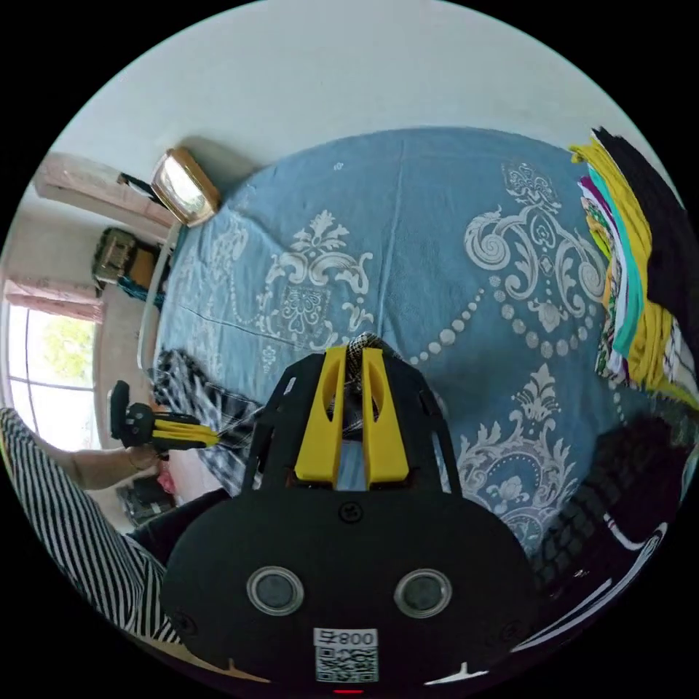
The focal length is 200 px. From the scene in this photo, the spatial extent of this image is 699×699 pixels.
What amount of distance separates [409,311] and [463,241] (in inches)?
5.02

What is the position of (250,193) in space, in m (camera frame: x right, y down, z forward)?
(-0.317, -0.533, 0.499)

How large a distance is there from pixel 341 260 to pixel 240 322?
10.72 inches

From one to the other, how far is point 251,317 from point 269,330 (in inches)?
2.89

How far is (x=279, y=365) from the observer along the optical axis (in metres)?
0.353

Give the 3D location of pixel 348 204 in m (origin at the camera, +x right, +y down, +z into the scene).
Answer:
(0.002, -0.279, 0.316)

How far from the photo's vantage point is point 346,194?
321 millimetres

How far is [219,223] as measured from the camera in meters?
0.578

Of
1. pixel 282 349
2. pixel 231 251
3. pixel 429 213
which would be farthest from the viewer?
pixel 231 251

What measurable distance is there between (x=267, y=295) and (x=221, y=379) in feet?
0.791

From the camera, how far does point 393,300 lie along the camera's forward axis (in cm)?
26.8

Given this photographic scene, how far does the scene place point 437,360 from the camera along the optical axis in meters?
0.235

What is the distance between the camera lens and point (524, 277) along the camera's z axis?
0.617ft

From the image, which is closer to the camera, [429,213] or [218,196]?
[429,213]

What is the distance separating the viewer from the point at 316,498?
48 mm

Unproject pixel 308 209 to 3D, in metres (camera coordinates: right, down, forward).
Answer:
(-0.083, -0.309, 0.362)

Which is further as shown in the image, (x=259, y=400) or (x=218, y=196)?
(x=218, y=196)

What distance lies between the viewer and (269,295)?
38.5 cm

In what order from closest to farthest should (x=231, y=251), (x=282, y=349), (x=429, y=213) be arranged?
(x=429, y=213), (x=282, y=349), (x=231, y=251)

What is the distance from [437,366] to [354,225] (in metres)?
0.265

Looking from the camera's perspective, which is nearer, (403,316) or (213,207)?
(403,316)

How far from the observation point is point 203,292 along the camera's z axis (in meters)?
0.550

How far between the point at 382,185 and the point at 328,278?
20.4cm
